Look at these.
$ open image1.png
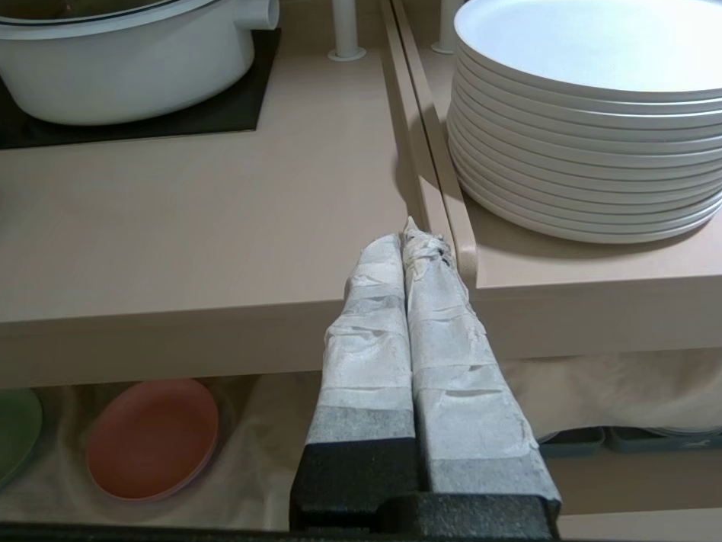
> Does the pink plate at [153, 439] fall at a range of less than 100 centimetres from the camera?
yes
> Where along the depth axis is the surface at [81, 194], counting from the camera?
46.4 centimetres
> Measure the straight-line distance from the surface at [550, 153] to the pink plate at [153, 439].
66.8 centimetres
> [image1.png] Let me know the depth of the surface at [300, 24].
75.1 centimetres
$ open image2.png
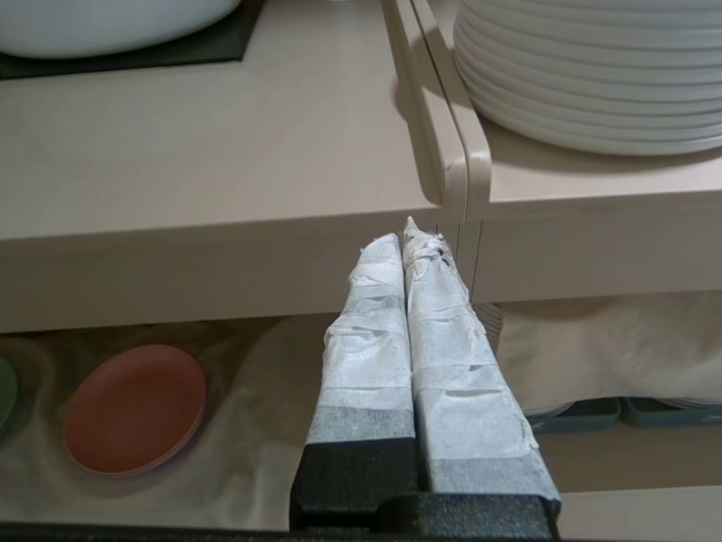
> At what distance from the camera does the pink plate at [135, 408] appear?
67.2 centimetres
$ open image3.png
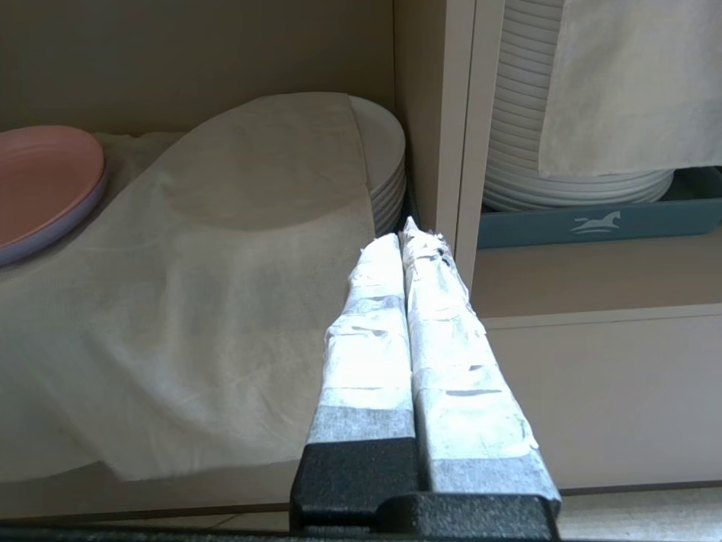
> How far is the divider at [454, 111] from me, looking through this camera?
27.7 centimetres
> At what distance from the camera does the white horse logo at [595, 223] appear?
43.6 centimetres
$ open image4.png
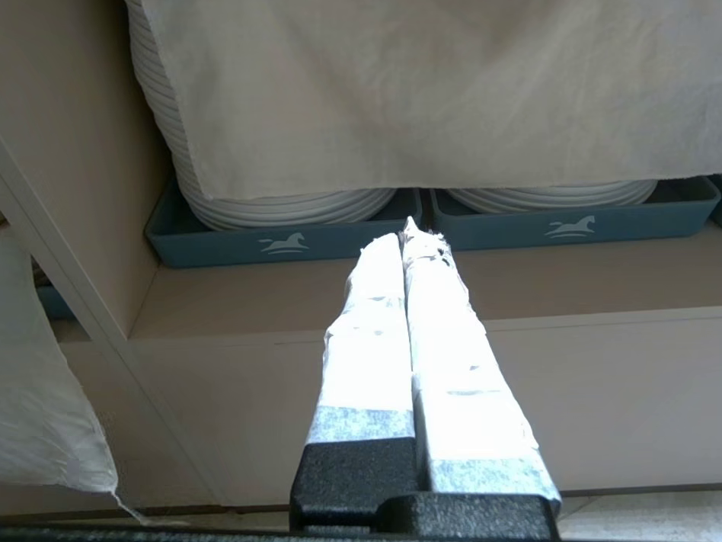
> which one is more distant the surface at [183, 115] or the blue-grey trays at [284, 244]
the blue-grey trays at [284, 244]
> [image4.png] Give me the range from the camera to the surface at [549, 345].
40.9 centimetres
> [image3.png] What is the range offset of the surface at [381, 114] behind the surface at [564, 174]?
8.5 centimetres
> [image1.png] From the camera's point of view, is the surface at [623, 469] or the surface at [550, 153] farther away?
the surface at [623, 469]
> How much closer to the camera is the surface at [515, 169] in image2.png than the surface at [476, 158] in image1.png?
6.3 centimetres
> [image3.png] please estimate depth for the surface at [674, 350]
42.5 centimetres
